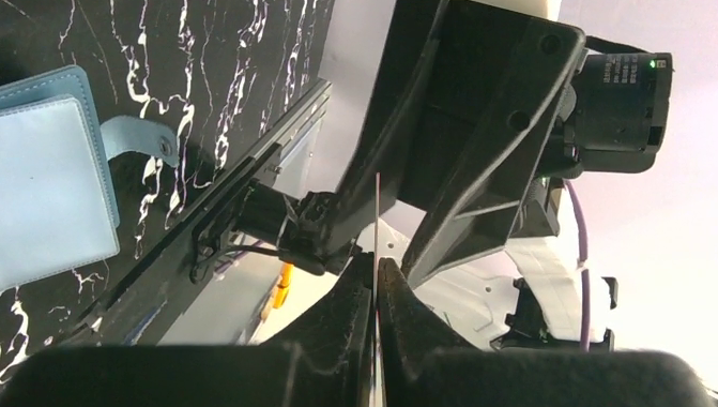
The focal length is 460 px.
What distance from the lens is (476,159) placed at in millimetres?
178

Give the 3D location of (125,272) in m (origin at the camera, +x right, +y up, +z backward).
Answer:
(-0.179, -0.053, -0.362)

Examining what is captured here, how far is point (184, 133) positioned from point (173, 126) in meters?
0.019

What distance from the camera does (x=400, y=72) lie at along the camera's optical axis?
7.83 inches

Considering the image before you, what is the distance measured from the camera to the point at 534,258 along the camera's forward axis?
376 mm

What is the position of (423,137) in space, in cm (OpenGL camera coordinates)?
(3.1, 3.1, -21.7)

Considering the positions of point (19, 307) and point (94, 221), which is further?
point (19, 307)

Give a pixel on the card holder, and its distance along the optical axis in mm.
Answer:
(11, 184), 199 mm

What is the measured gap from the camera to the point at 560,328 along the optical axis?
450mm

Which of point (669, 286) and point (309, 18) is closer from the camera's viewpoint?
point (309, 18)

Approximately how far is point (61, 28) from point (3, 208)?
0.084 m

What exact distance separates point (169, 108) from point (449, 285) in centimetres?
33.0

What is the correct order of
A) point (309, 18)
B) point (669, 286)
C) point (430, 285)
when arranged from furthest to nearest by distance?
point (669, 286) > point (309, 18) > point (430, 285)

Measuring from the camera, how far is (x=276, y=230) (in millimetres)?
524

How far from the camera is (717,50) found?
56.2 centimetres

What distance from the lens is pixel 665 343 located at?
2.788 ft

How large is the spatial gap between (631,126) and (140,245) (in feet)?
1.157

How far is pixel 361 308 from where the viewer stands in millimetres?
95
